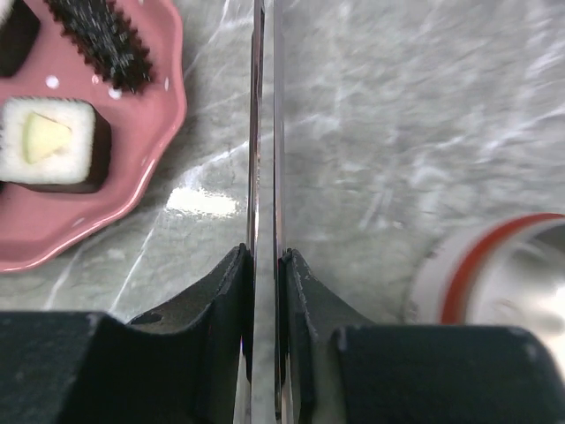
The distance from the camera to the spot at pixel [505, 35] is 0.224 meters.
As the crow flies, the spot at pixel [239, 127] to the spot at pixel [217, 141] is 0.015 meters.
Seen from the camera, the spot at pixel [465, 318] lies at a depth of 0.143 meters.
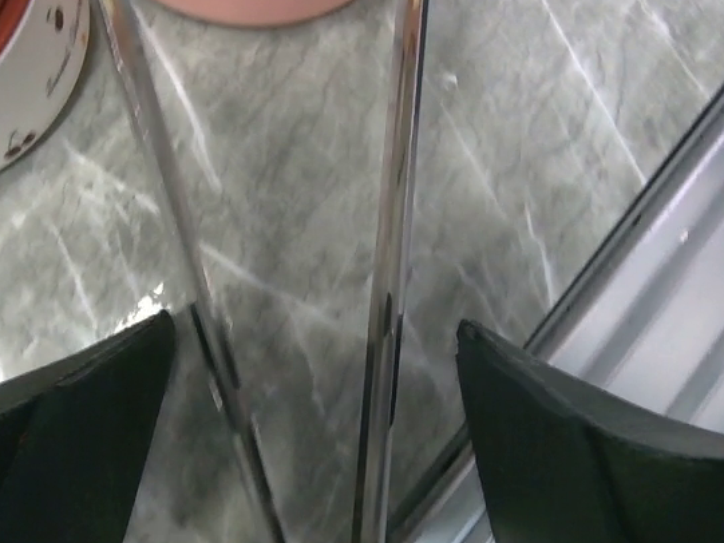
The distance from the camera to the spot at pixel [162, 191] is 0.156 meters.
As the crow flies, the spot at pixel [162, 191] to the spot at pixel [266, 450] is 0.083 meters.
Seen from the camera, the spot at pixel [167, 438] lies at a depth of 0.148 meters.
